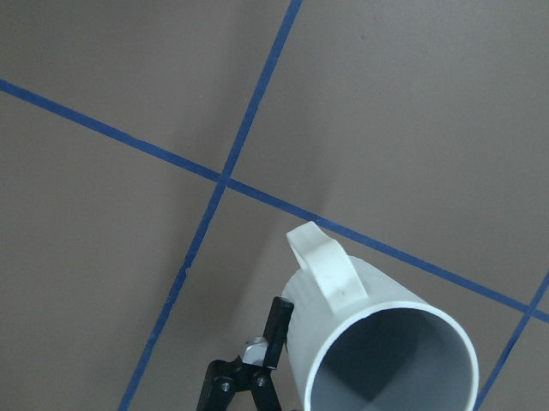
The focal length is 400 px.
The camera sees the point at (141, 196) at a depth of 40.0 cm.
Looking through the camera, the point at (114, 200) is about 39.8 cm away.
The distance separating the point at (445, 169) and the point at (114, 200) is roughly 34.7 cm.
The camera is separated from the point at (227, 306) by 43.0 cm.
